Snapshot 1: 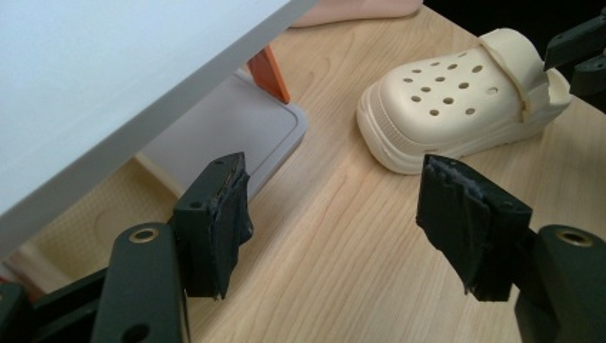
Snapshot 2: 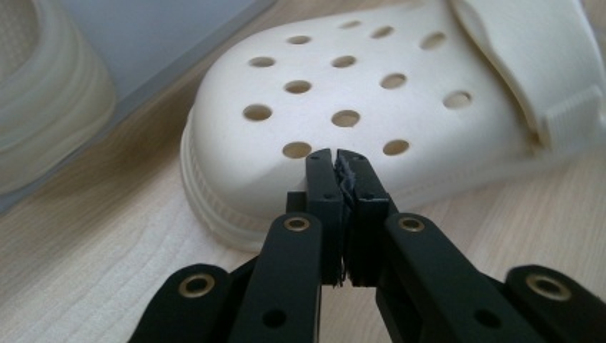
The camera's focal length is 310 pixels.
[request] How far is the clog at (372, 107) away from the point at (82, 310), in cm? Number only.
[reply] 14.8
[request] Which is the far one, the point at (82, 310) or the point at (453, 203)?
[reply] point at (453, 203)
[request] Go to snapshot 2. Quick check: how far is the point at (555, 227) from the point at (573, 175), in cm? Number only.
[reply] 4.7
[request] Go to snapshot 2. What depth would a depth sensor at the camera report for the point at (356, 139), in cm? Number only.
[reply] 11.4
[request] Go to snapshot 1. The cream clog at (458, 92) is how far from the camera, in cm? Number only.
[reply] 27.0
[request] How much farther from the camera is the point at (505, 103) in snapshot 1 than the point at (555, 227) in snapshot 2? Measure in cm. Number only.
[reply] 8.1
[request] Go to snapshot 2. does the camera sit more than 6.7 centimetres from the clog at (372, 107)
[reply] yes
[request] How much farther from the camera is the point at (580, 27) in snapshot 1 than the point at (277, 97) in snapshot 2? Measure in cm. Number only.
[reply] 9.8
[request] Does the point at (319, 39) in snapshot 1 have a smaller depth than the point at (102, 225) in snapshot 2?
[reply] no
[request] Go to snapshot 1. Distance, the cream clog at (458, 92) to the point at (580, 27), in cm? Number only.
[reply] 8.7
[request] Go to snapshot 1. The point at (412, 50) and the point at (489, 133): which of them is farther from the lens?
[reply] point at (412, 50)
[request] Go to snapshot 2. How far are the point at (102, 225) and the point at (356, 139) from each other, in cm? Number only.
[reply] 12.4
